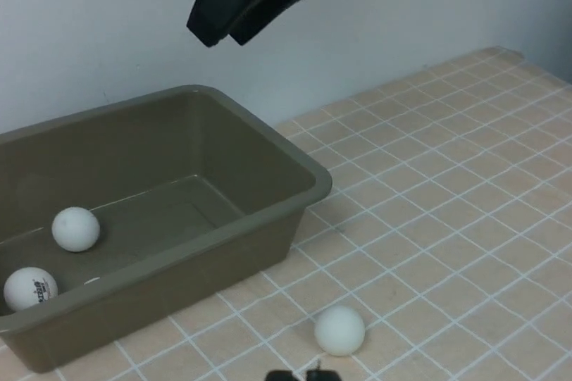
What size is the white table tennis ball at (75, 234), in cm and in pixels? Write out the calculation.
Actual span ≈ 4.0 cm
Edges: (75, 207), (75, 251)
Span in pixels = 251 - 207 = 44 px
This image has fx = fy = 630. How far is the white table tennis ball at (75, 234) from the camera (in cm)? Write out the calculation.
Depth = focal length * actual span / span in pixels = 630 * 4.0 / 44 = 57.3 cm
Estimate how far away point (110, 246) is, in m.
0.601
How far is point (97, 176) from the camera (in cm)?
62.3
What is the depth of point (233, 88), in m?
0.711
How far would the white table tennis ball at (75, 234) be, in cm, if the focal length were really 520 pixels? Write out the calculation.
Depth = focal length * actual span / span in pixels = 520 * 4.0 / 44 = 47.3 cm
